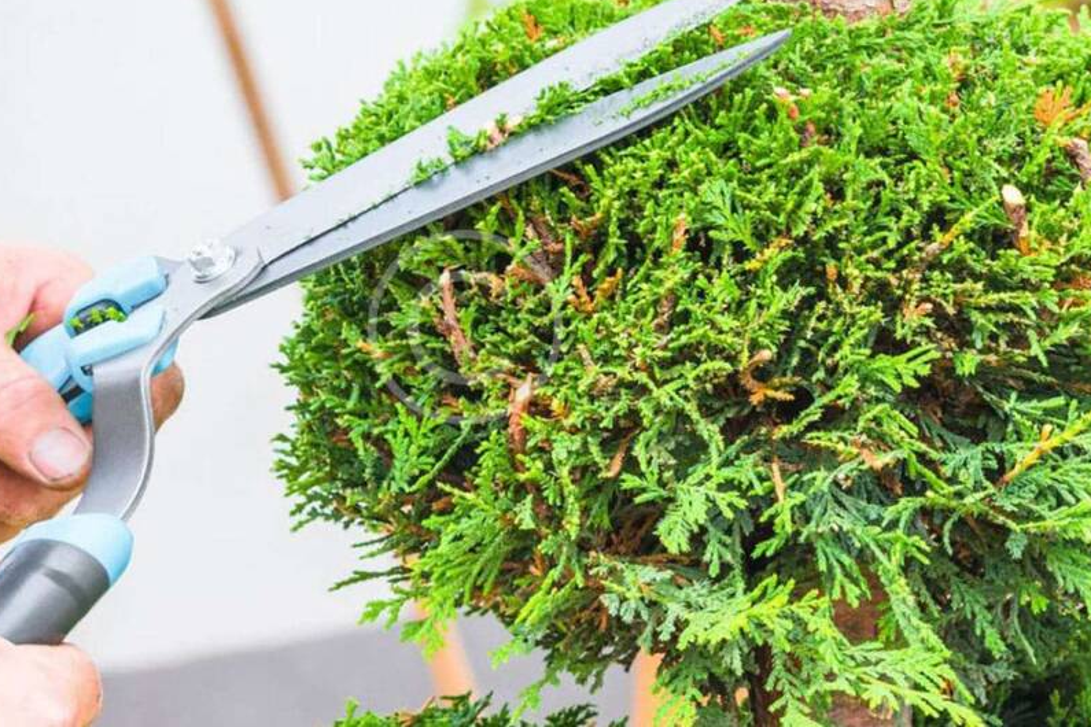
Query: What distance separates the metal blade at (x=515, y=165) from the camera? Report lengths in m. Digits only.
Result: 0.756
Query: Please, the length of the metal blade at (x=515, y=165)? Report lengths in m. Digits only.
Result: 0.230
